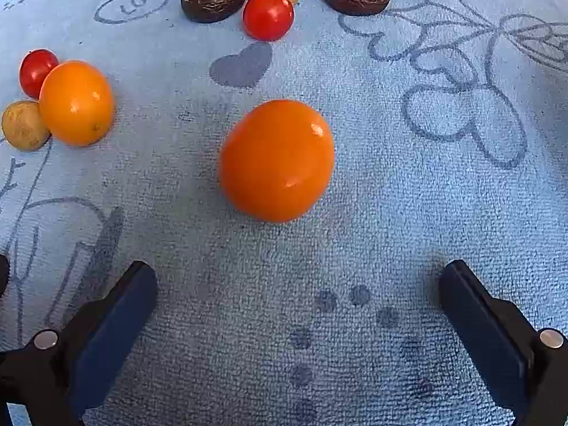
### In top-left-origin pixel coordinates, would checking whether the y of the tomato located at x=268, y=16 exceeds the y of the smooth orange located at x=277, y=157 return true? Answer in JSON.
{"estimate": "no"}

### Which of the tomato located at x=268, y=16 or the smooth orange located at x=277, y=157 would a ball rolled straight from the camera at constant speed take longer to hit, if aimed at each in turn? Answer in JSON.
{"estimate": "the tomato"}

